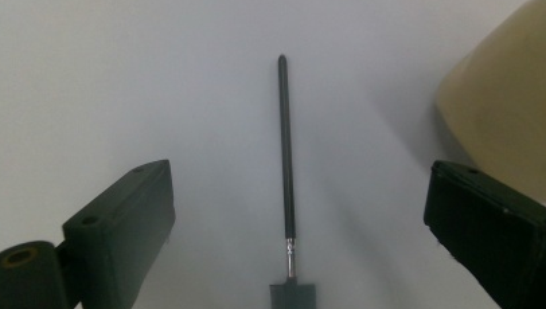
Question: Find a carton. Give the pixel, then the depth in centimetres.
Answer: No carton in view.

Question: the depth at the brush seen at (288, 182)? (Unit: centimetres) A rough figure will do. Digits only.
Answer: 17

